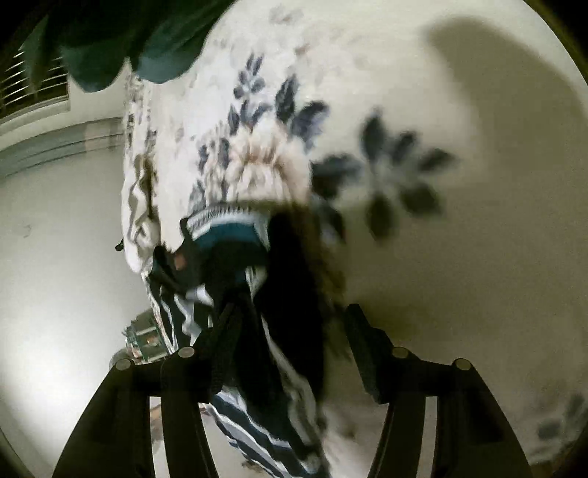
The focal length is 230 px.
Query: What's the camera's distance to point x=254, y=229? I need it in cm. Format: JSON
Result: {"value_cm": 16.0}
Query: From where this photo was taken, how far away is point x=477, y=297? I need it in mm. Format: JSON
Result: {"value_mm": 73}
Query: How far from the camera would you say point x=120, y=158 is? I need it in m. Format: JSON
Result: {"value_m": 1.600}
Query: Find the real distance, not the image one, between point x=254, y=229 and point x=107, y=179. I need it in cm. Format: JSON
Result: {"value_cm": 225.9}
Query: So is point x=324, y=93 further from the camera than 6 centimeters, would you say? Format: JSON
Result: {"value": true}
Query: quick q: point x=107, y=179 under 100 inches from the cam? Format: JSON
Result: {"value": true}
